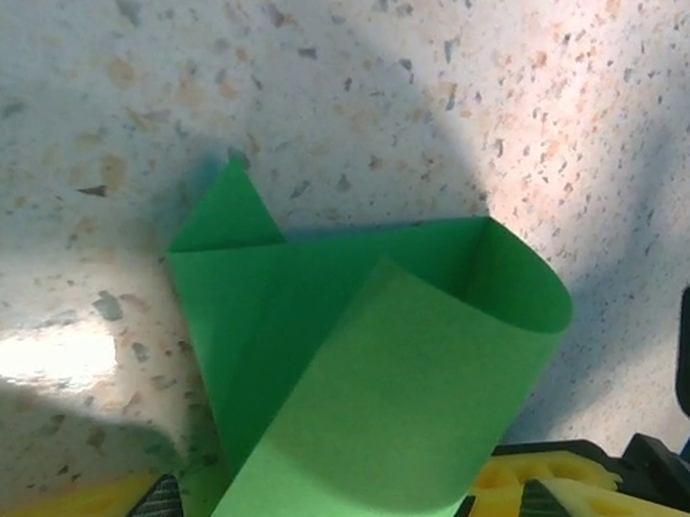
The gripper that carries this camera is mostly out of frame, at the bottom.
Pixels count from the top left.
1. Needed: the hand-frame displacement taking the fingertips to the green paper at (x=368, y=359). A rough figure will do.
right: 0 inches, up: 1 inch, forward: 0 inches
